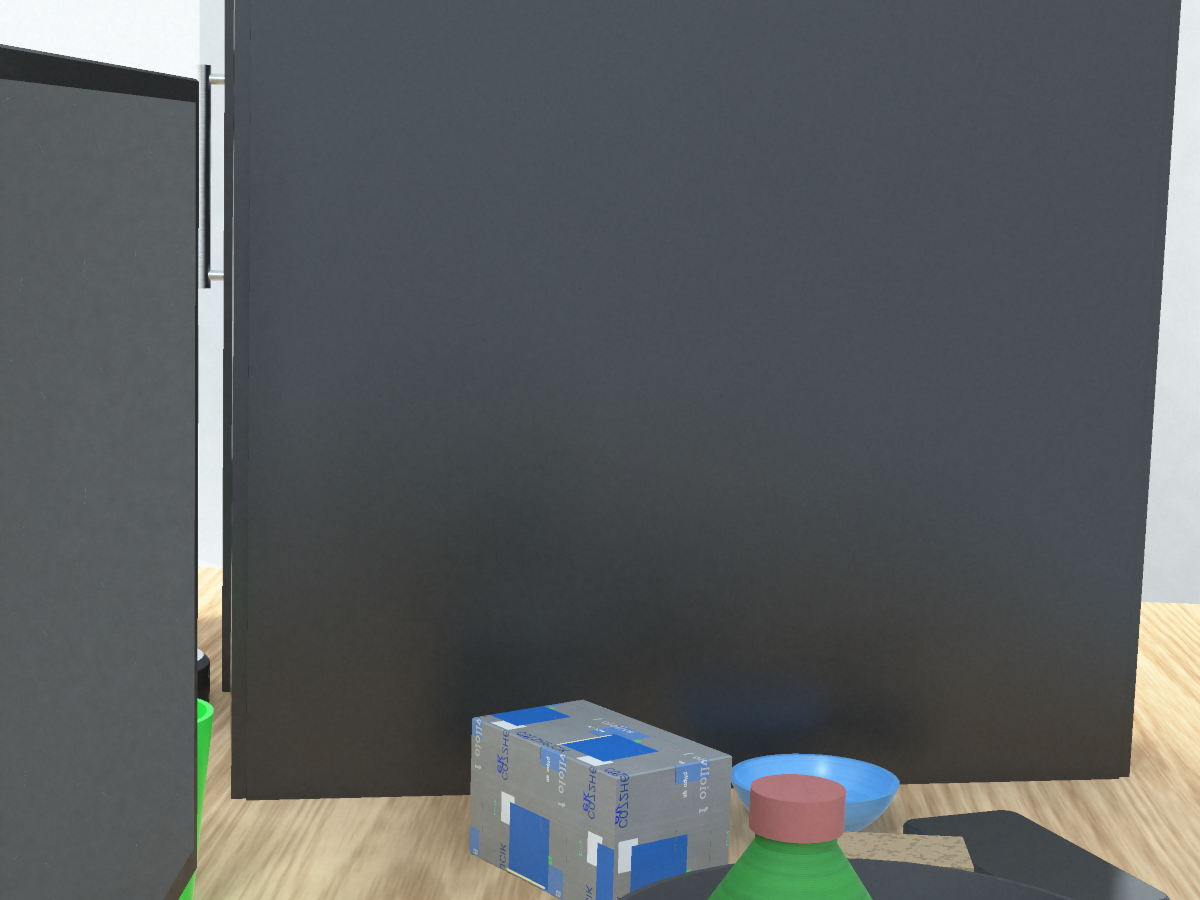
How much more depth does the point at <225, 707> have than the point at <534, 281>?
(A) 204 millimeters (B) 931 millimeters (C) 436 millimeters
A
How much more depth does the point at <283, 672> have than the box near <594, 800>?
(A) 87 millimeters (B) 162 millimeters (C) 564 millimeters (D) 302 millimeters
B
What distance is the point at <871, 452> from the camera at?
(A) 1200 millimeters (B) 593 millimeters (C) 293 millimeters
A
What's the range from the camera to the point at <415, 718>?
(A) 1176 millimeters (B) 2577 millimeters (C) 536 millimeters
A
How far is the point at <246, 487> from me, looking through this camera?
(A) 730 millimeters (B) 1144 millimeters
B
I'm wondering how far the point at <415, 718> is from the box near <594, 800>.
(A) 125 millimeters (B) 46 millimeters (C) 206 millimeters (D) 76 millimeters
C
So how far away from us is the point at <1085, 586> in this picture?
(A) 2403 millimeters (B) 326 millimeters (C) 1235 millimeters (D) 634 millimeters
C
